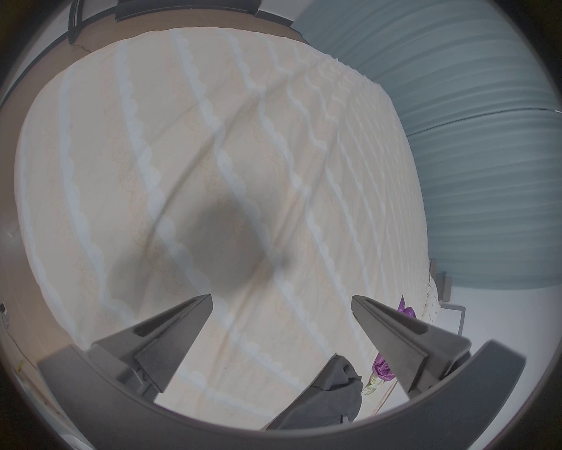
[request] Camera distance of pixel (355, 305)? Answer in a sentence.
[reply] Looking through the camera, pixel (355, 305) is about 84 mm away.
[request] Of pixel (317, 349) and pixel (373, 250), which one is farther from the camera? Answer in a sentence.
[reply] In terms of distance to the camera, between pixel (373, 250) and pixel (317, 349) the larger belongs to pixel (373, 250).
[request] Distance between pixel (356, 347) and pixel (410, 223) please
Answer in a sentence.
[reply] A string stretched from pixel (356, 347) to pixel (410, 223) would measure 533 mm.
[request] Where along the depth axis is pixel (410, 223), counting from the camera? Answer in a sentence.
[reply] Along the camera's viewing axis, pixel (410, 223) is 519 mm out.
